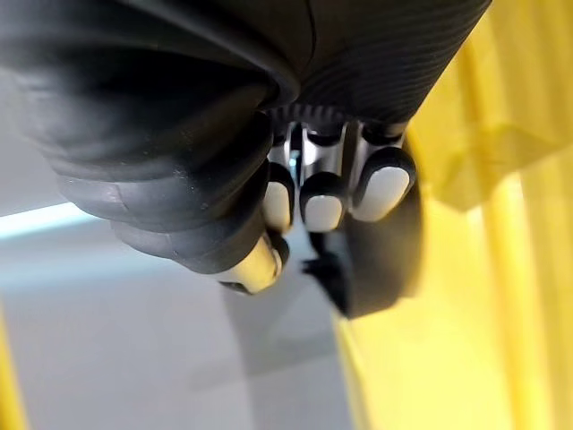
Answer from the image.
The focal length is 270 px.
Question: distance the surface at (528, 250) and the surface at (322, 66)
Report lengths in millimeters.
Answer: 110 millimeters.

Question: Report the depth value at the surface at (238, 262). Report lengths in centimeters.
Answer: 8.1 centimeters.

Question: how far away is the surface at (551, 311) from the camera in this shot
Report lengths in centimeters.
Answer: 10.8 centimeters.

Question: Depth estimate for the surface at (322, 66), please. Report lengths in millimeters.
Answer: 64 millimeters.

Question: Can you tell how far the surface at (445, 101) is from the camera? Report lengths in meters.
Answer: 0.117 meters.

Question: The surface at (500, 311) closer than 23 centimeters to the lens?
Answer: Yes.

